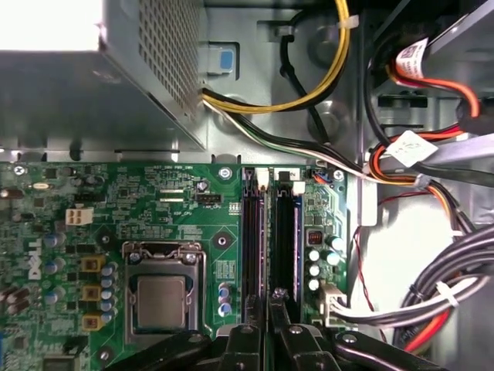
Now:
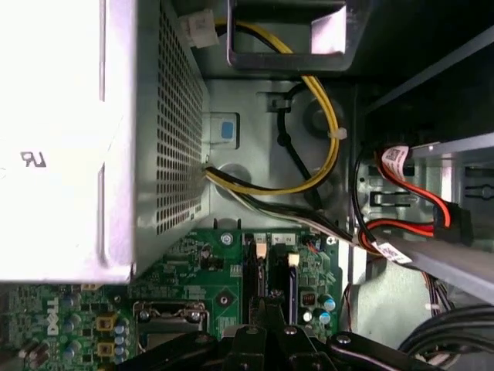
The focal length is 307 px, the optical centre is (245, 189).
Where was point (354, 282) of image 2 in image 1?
[364, 224]
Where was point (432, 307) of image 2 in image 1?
[453, 233]
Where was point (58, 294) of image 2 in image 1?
[41, 235]
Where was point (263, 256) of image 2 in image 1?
[265, 186]
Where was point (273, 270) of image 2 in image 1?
[276, 207]
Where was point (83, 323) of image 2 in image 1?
[68, 267]
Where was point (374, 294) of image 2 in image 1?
[386, 239]
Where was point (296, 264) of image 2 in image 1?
[301, 194]
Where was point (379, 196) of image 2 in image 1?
[390, 129]
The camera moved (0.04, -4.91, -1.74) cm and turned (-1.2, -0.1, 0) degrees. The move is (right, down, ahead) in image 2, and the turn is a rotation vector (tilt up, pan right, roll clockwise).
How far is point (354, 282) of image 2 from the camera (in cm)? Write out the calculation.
In image 1: (364, 224)
Lens distortion: small
With the camera's turn undone = (364, 224) rotated by (1.2, 0.1, 0) degrees = (364, 218)
Shift in y = 218 - 282 = -64 px
Pixels from centre = 218 - 189 = 29 px
Depth = (focal length * move down - pixels from centre * move ahead) / shift = (307 * (-4.91) - 29 * (-1.74)) / (-64) = (-1507.37 - (-50.46)) / (-64) = -1456.91 / (-64) = 22.8 cm
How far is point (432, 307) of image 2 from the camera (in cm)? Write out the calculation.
In image 1: (453, 233)
Lens distortion: small
With the camera's turn undone = (453, 233) rotated by (1.2, 0.1, 0) degrees = (453, 227)
Shift in y = 227 - 307 = -80 px
Pixels from centre = 227 - 189 = 38 px
Depth = (focal length * move down - pixels from centre * move ahead) / shift = (307 * (-4.91) - 38 * (-1.74)) / (-80) = (-1507.37 - (-66.12)) / (-80) = -1441.25 / (-80) = 18.0 cm
